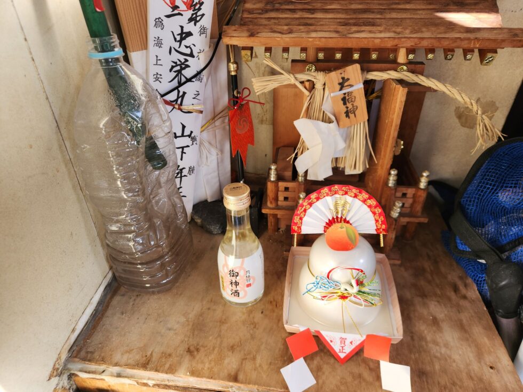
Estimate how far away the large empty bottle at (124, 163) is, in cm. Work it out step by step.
Opposite edges: (103, 36), (151, 291)
Real size ≈ 31.0 cm
Apparent size = √((151 − 103)² + (291 − 36)²) = 259 px
Focal length ≈ 350 px
Depth = focal length × real size ÷ apparent size = 350 × 31.0 ÷ 259 = 41.9 cm
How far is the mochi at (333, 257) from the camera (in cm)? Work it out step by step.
Opposite edges: (342, 185), (331, 328)
Real size ≈ 16.9 cm
Apparent size = √((342 − 331)² + (328 − 185)²) = 143 px
Depth = focal length × real size ÷ apparent size = 350 × 16.9 ÷ 143 = 41.4 cm
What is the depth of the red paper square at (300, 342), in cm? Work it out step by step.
Opposite edges: (289, 349), (314, 338)
Real size ≈ 3.0 cm
Apparent size = √((314 − 289)² + (349 − 338)²) = 27 px
Depth = focal length × real size ÷ apparent size = 350 × 3.0 ÷ 27 = 38.9 cm
